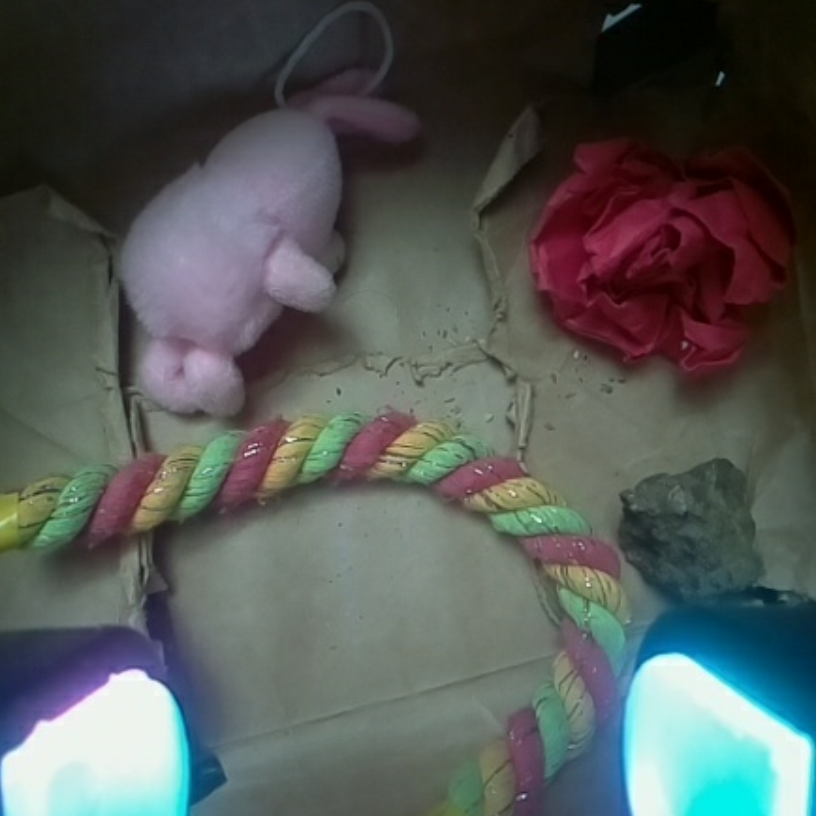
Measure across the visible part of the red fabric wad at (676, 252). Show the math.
Physical span ≈ 5.8 cm
Edge pixels: (538, 223), (786, 276)
Apparent span = √((786 - 538)² + (276 - 223)²) = 254 px
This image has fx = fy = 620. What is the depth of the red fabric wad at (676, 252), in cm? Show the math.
Depth = focal length × physical span / apparent span = 620 × 5.8 / 254 = 14.2 cm
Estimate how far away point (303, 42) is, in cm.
15.8
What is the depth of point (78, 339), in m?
0.17
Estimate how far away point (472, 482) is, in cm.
16.0
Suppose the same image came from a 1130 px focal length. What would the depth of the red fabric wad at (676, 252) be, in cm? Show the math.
Depth = focal length × physical span / apparent span = 1130 × 5.8 / 254 = 25.8 cm
